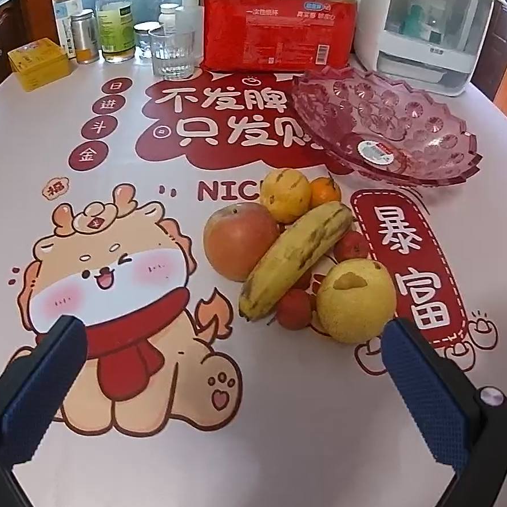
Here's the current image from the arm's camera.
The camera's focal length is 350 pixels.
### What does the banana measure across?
1.4 in

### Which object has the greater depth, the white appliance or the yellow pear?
the white appliance

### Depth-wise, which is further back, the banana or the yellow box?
the yellow box

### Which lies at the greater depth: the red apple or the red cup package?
the red cup package

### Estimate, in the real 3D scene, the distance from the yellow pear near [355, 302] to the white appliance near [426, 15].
23.4 in

